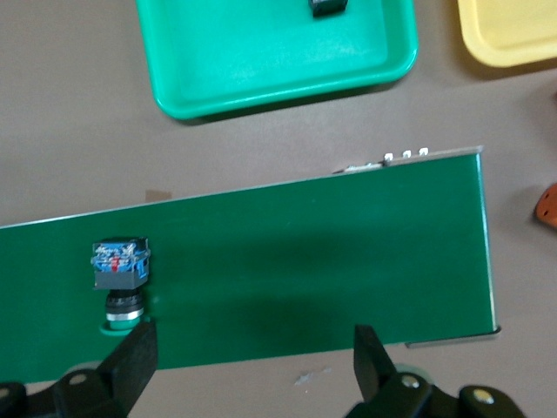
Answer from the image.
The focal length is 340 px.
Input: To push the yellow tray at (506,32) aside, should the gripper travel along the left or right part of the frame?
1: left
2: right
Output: 2
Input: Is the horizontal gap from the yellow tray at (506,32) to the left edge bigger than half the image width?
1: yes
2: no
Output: 1
